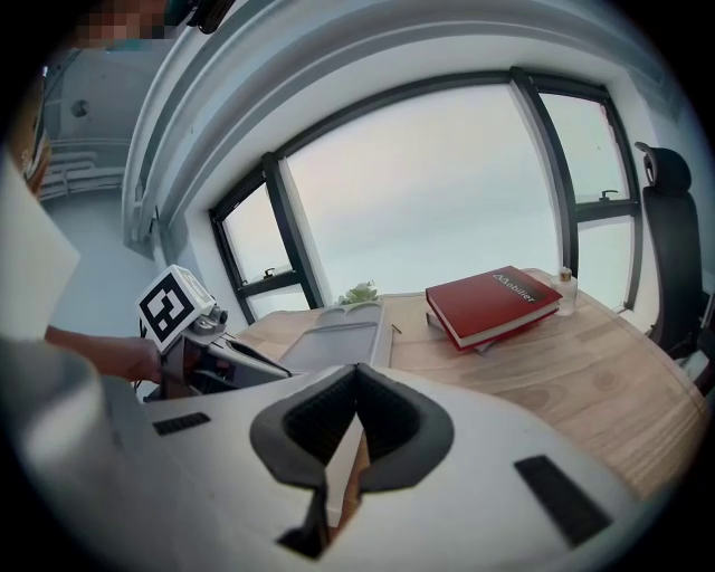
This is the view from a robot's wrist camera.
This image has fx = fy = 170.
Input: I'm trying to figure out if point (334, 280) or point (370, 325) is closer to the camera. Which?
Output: Looking at point (334, 280) and point (370, 325), what sits nearer the lens is point (370, 325).
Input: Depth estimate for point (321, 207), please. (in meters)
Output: The distance between the lens and point (321, 207) is 1.005 metres.
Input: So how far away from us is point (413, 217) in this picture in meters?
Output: The distance from the camera to point (413, 217) is 0.854 metres.
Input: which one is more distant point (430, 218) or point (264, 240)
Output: Measured from the camera, the farther of point (430, 218) and point (264, 240) is point (264, 240).
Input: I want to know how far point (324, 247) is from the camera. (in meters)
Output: The camera sees point (324, 247) at a depth of 1.093 metres.
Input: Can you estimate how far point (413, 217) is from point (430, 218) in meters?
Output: The segment joining point (430, 218) and point (413, 217) has a length of 0.090 metres.
